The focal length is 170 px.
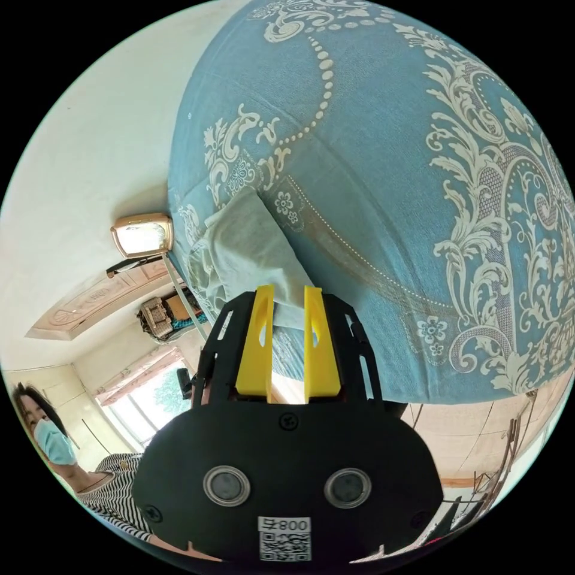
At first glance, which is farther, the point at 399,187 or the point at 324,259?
the point at 324,259

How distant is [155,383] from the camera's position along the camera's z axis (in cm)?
220.9

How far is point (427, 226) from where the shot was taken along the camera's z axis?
0.375 feet

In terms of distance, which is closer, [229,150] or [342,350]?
[342,350]

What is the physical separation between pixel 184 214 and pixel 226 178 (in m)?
0.37

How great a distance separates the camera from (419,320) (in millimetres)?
151

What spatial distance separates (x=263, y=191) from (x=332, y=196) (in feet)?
0.39

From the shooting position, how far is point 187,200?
0.46m

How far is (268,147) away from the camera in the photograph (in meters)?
0.18

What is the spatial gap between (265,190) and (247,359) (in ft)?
0.79

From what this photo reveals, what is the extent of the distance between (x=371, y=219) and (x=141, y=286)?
216.0 cm

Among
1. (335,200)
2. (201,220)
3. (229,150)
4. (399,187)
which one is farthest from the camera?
(201,220)

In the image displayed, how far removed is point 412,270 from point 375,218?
65 millimetres

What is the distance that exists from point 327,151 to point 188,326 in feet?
8.42

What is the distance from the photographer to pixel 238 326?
84 millimetres

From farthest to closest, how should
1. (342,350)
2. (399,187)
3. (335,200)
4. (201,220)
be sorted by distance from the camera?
(201,220) > (335,200) > (399,187) > (342,350)

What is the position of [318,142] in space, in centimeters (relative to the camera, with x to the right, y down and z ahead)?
(3.6, -16.7, 14.2)

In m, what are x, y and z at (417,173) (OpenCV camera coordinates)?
(0.118, -0.107, 0.099)

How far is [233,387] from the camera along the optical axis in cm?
6.0

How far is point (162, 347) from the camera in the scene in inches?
91.07

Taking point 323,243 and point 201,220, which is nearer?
point 323,243

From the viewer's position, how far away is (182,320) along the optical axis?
2072 millimetres

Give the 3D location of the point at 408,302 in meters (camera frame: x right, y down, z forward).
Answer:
(0.135, 0.011, 0.155)
